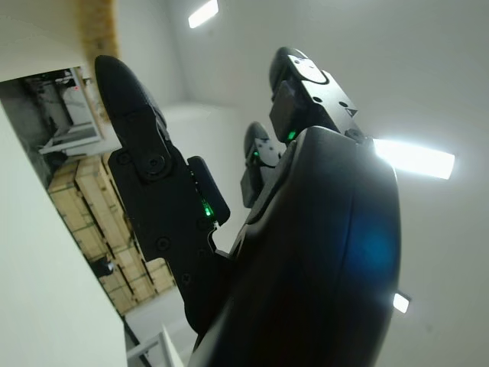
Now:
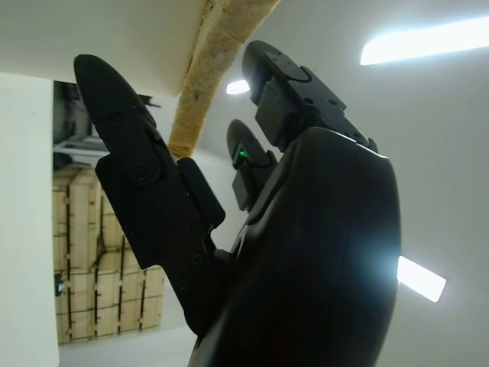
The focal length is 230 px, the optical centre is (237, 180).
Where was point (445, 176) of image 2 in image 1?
[443, 47]
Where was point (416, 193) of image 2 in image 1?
[415, 76]
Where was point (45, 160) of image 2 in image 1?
[24, 168]
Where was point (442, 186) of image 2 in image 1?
[440, 59]
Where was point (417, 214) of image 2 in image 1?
[419, 98]
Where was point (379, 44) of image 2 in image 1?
out of view
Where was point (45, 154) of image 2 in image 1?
[21, 162]
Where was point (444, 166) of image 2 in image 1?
[440, 36]
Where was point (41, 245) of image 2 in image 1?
[61, 243]
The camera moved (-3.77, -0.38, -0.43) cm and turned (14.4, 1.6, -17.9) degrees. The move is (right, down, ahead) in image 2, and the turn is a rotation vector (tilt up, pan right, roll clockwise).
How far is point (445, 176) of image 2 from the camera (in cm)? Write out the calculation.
Same point in image 1: (443, 47)
Lens distortion: too large to triangulate
Depth by eye ≈ 148.8 cm
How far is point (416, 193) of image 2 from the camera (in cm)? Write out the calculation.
Same point in image 1: (415, 76)
Lens distortion: small
Without the rotation = (415, 76) rotated by (-14.4, -1.6, 17.9) degrees = (410, 193)
Shift in x = 410 − 416 = -6 px, too small to triangulate
Depth by eye ≈ 164.0 cm
